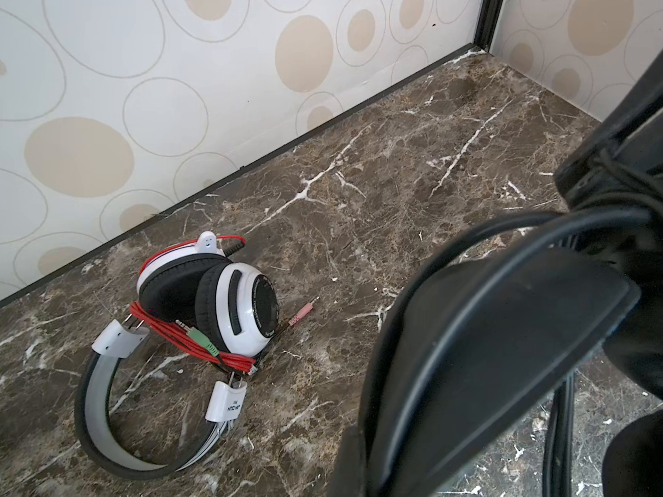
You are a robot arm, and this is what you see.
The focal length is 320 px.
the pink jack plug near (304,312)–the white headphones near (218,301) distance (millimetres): 113
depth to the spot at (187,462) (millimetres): 86
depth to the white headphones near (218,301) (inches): 12.9
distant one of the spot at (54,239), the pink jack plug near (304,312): spot at (54,239)
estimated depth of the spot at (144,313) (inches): 14.6
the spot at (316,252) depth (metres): 0.455
